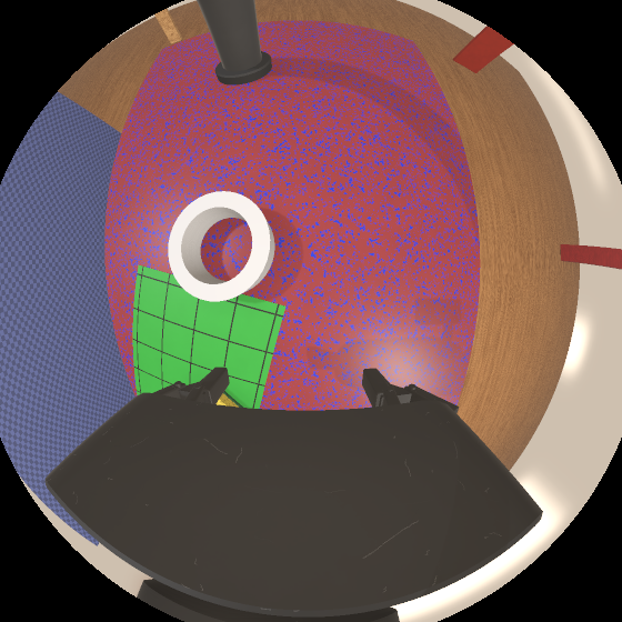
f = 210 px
[INFO] the surface at x=136, y=288 camera depth: 22.0 cm
[INFO] the surface at x=410, y=335 camera depth: 26.7 cm
[INFO] the surface at x=397, y=228 camera depth: 23.6 cm
[INFO] the surface at x=348, y=197 camera depth: 22.4 cm
[INFO] the surface at x=448, y=395 camera depth: 30.2 cm
